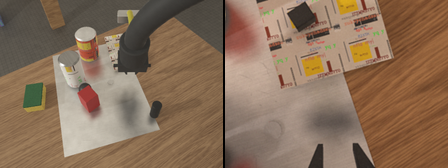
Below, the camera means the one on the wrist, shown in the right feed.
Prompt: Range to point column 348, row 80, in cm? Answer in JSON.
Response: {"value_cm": 21.1}

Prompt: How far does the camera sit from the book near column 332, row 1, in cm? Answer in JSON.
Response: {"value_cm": 19.7}

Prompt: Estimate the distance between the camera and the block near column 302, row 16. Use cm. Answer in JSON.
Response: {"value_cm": 18.0}

